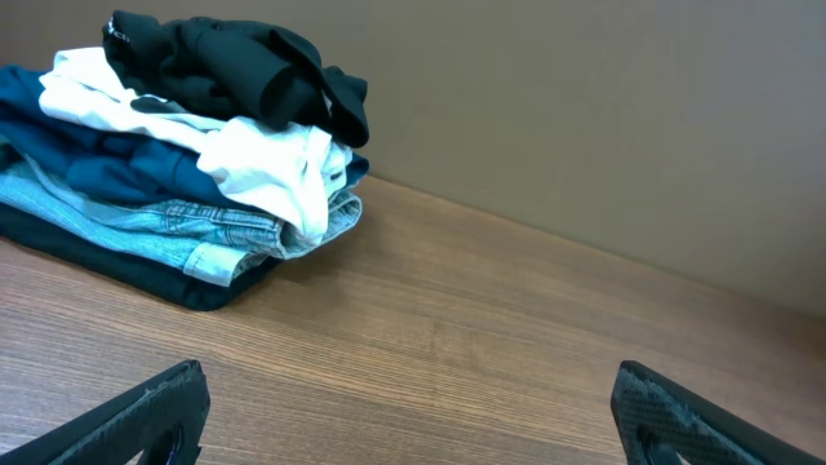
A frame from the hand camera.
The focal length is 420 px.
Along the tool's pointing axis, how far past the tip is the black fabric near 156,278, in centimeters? approximately 19 centimeters
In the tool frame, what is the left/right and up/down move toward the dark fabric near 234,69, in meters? left 0.12 meters; up 0.05 meters
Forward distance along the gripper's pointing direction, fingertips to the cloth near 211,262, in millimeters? approximately 190 millimeters
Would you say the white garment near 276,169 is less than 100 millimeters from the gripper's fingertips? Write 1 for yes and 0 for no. 0
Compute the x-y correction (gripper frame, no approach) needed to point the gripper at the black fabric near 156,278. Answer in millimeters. left 187 millimeters; down 90 millimeters
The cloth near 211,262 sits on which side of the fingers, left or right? left
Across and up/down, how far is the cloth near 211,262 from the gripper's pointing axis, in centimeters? left 15 centimeters; down 8 centimeters
